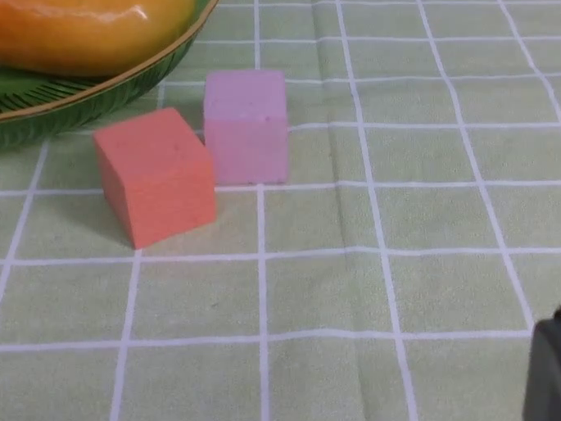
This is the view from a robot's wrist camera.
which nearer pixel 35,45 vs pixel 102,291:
Pixel 102,291.
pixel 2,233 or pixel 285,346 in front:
Pixel 285,346.
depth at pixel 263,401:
0.245 metres.
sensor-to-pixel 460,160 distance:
0.333 metres.
